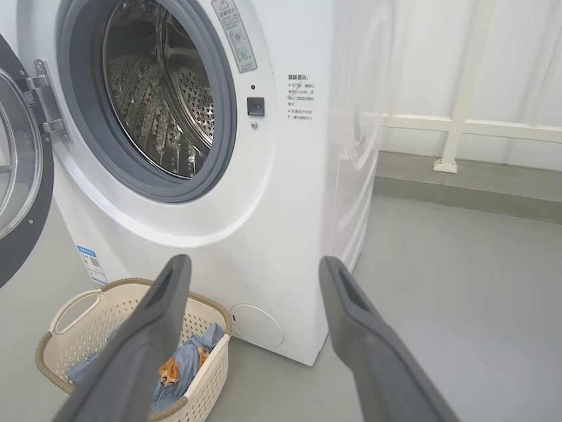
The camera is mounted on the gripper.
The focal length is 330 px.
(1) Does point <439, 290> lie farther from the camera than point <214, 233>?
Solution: yep
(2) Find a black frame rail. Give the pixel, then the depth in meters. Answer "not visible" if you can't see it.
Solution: not visible
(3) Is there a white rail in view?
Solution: yep
